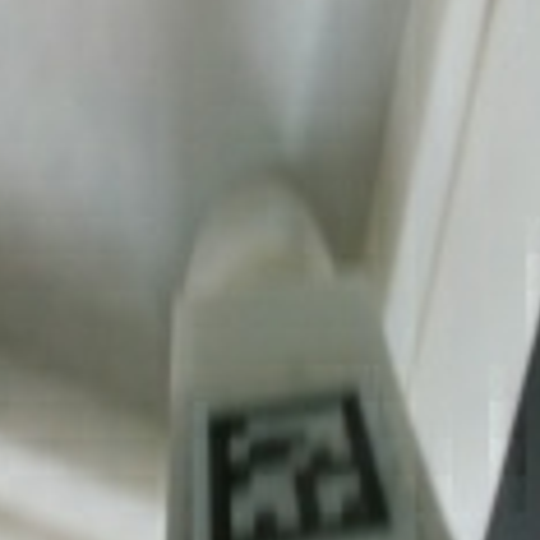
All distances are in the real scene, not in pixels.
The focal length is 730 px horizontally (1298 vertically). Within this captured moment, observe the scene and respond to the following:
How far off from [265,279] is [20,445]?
0.050 metres

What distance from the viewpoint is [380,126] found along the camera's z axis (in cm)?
15.9

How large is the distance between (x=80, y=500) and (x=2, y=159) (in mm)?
45

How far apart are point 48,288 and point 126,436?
0.082 ft

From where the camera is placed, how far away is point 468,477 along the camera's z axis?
14.2 centimetres

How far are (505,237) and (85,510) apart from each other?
84mm

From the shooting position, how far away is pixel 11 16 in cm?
15.0

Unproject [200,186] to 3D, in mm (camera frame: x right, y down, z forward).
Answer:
(-15, -10, 157)

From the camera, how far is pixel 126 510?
139mm

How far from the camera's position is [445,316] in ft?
0.448

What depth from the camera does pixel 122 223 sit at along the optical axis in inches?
6.18

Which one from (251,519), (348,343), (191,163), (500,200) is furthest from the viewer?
(191,163)

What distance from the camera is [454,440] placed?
0.460 ft

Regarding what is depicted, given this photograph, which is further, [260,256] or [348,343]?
[260,256]

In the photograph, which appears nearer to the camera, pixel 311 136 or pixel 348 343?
pixel 348 343

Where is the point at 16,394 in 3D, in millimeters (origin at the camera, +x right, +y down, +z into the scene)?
(-52, 15, 151)

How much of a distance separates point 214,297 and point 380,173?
54 millimetres

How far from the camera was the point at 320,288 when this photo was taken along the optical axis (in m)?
0.118

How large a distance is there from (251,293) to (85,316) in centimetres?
5.5

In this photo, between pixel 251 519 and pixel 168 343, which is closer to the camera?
pixel 251 519

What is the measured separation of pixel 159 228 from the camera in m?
0.158

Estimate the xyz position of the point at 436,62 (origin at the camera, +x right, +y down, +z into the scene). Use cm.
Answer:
(3.0, -2.1, 13.2)

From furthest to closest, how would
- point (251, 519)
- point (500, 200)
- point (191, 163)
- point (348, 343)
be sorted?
point (191, 163) > point (500, 200) > point (348, 343) > point (251, 519)
